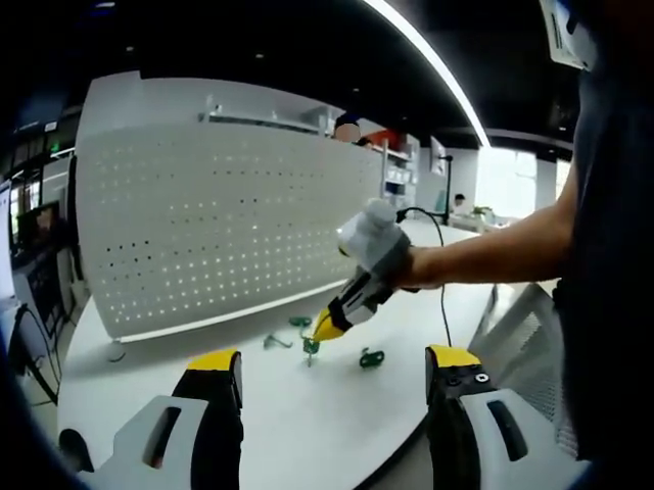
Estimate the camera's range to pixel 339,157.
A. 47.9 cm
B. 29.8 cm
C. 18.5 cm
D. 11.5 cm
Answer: A.
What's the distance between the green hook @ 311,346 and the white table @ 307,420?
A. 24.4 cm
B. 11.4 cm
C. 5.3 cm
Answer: B.
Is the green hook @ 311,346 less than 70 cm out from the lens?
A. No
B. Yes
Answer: B.
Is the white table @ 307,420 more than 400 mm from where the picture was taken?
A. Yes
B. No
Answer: B.
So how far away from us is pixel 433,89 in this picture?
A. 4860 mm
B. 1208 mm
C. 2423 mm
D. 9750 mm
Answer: C.
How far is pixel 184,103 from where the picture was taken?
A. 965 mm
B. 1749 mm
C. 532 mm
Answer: B.
